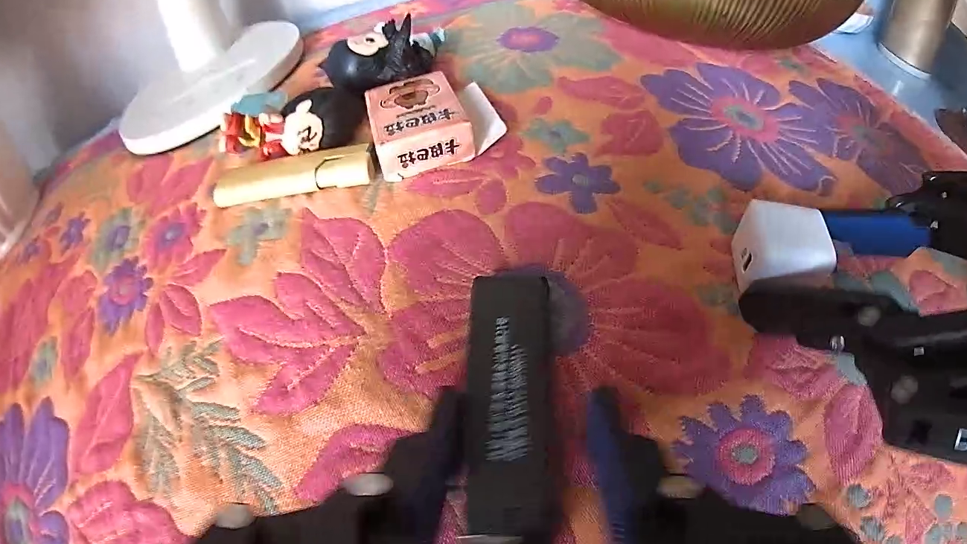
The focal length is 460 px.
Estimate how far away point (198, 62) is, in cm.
25.7
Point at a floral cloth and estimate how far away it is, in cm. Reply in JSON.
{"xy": [169, 357], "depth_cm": 13.5}
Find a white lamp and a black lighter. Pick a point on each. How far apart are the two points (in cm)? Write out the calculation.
White lamp: at (182, 106), depth: about 22.5 cm
Black lighter: at (512, 495), depth: about 9.4 cm
Gap in the image plane: about 27.8 cm
Depth gap = 22.5 - 9.4 = 13.1 cm
Distance = sqrt(gap in the image plane^2 + depth gap^2) = sqrt(27.8^2 + 13.1^2) = 30.7 cm
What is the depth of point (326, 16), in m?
0.317
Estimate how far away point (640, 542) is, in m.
0.065
